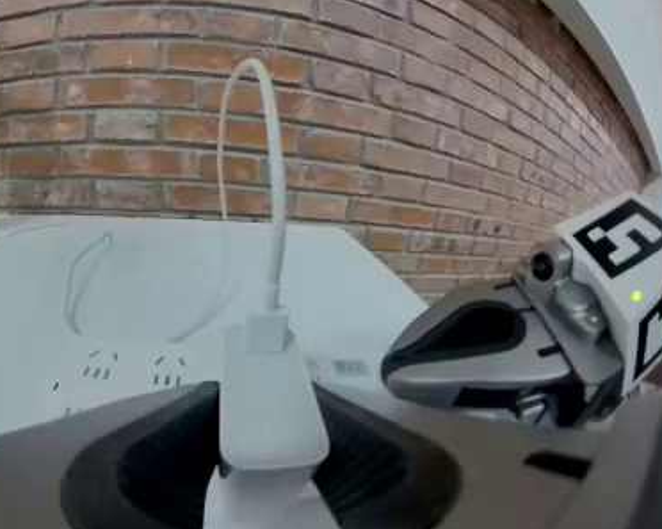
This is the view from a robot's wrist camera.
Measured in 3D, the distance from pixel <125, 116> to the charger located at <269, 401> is 472 mm.
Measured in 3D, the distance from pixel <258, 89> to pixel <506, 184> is 706 mm.
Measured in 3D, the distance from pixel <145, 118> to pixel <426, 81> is 542 mm.
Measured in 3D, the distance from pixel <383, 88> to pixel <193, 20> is 358 mm.
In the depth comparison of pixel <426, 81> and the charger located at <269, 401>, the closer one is the charger located at <269, 401>.
